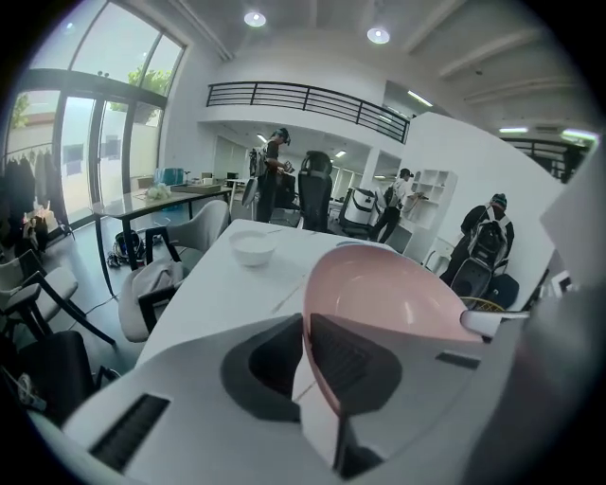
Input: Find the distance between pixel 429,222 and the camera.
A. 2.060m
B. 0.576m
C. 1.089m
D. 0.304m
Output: A. 2.060m
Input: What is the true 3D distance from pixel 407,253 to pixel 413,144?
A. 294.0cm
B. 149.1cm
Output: A. 294.0cm
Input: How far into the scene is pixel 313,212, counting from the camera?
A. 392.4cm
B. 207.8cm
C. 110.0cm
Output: C. 110.0cm
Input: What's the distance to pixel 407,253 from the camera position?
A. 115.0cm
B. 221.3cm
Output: B. 221.3cm
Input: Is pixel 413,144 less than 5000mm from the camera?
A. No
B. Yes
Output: B. Yes
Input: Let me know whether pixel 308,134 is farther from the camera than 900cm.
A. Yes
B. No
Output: B. No
